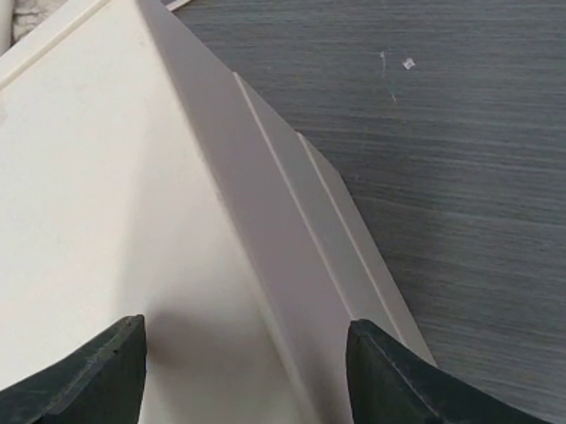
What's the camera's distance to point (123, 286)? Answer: 15.3 centimeters.
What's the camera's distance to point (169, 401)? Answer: 14.1 centimeters.
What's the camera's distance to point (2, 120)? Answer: 18.2 centimeters.
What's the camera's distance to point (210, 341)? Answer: 14.0 centimeters.
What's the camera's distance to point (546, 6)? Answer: 36.5 centimeters.
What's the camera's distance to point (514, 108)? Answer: 35.9 centimeters.
